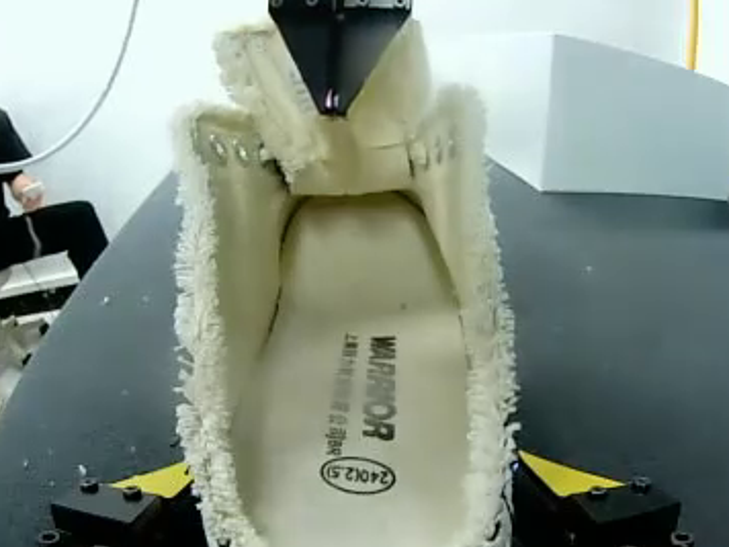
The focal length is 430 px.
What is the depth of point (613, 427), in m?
0.137
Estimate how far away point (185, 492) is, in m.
0.082
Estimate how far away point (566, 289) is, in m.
0.216
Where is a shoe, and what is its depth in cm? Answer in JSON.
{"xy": [347, 320], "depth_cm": 15.1}
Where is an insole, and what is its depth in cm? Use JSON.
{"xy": [351, 418], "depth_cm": 11.3}
